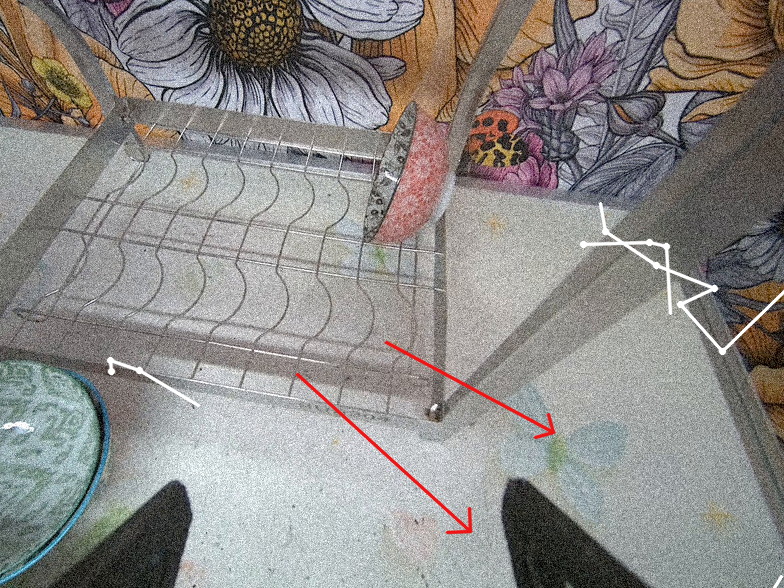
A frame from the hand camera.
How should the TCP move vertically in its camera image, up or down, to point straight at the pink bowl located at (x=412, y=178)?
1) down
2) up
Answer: 2
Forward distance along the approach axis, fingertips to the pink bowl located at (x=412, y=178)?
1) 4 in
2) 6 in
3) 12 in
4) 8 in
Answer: 4
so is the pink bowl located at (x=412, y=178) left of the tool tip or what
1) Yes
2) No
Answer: 2
